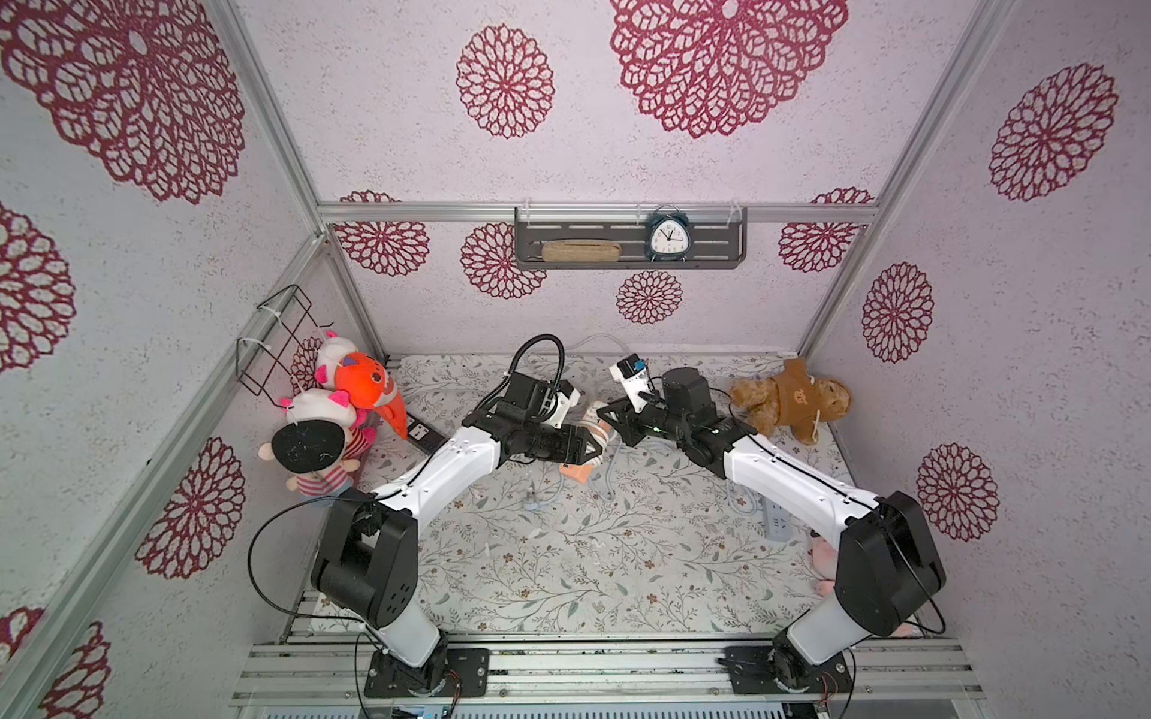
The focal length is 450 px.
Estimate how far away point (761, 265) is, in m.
1.078
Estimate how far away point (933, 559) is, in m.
0.467
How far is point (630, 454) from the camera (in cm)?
103.7
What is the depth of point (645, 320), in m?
1.209
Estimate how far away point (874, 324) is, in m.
1.012
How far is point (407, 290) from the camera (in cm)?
111.4
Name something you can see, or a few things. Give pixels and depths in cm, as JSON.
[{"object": "tan pouch on shelf", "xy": [552, 251], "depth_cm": 89.7}, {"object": "orange fish plush toy", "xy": [368, 385], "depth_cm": 90.8}, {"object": "teal alarm clock", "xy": [668, 242], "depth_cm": 91.7}]
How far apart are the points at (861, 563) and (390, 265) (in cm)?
106.7
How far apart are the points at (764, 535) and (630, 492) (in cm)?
28.4
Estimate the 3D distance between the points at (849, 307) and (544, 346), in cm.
78.3
